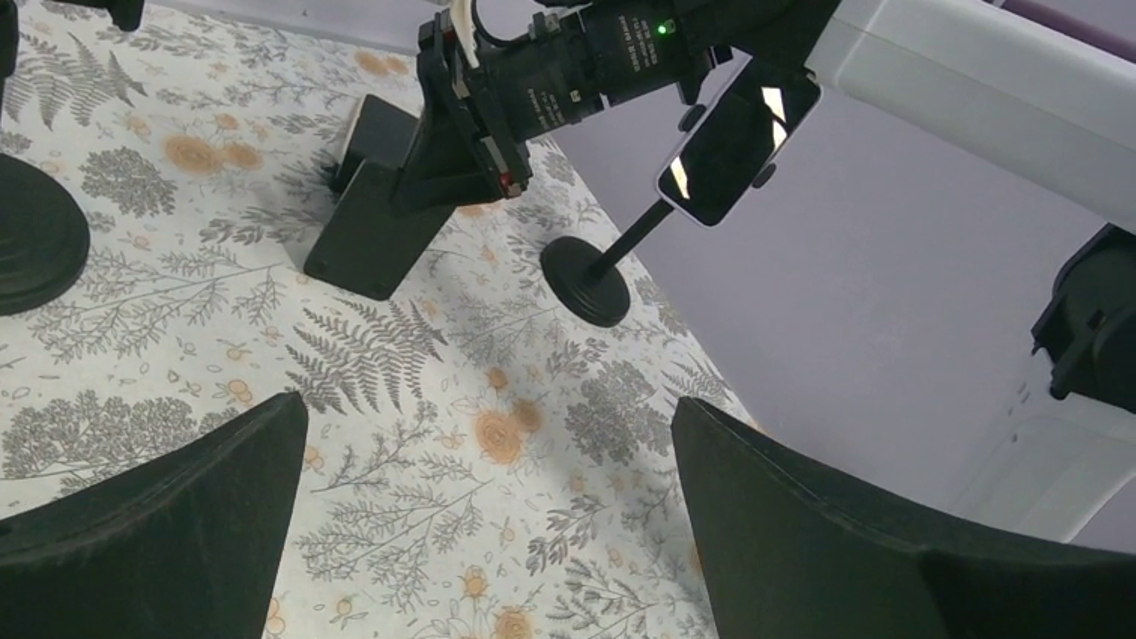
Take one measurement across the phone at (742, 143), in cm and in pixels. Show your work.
Real size ≈ 7.6 cm
Edge pixels: (703, 114), (774, 166)
Apparent size = √((774 - 703)² + (166 - 114)²) = 88 px
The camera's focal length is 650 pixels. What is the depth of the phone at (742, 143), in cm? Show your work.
Depth = focal length × real size / apparent size = 650 × 7.6 / 88 = 56.1 cm
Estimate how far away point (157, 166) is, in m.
0.458
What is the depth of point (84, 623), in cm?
7.0
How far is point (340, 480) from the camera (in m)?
0.401
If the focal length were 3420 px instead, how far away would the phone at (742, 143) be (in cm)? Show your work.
Depth = focal length × real size / apparent size = 3420 × 7.6 / 88 = 295.4 cm
